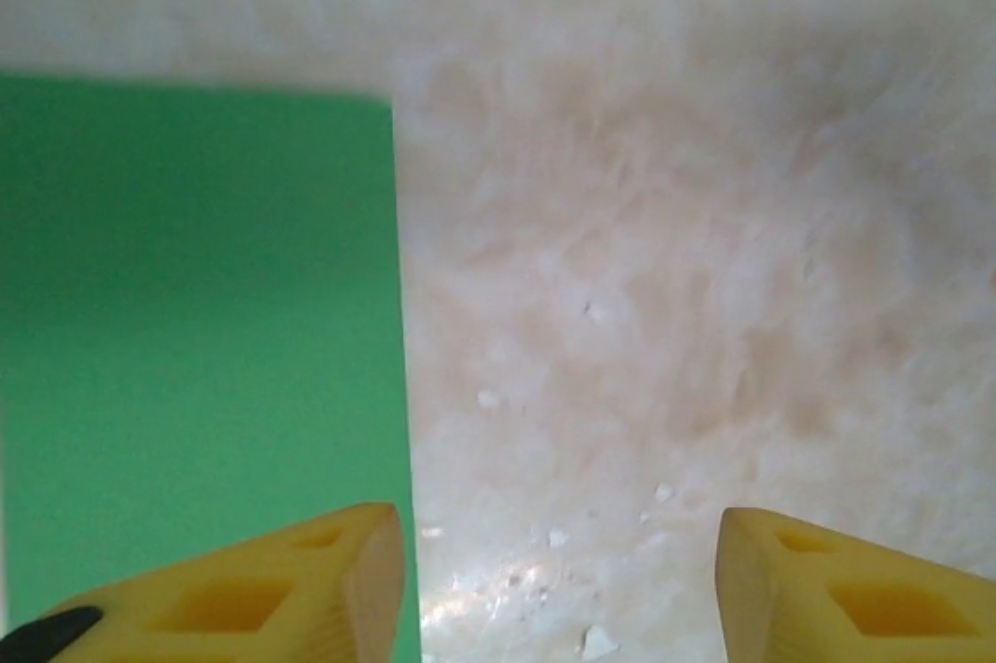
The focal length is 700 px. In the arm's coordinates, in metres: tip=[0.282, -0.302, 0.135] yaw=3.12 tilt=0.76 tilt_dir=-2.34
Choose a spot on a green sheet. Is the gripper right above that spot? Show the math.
Green sheet: pixel (202, 356)
Spot straight below the gripper: (321, 432)
Error right in the image ~ -0.032 m
Error up in the image ~ 0.021 m
Image right, in the arm's axes = (cos(yaw), sin(yaw)) = (cos(3.12), sin(3.12)) = (-1.000, 0.022)
Image up, in the arm's axes = (-sin(yaw), cos(yaw)) = (-0.022, -1.000)
Move = error right * image right + error up * image up = -0.032 * (-1.000, 0.022) + 0.021 * (-0.022, -1.000) = (0.032, -0.022) m
Target = tip + move = (0.282, -0.302) + (0.032, -0.022) = (0.314, -0.324) m
Length of the move = sqrt(0.032**2 + (-0.022)**2) = 0.039 m
Lined up (within 0.02 m)? 0.039 >= 0.02, so no
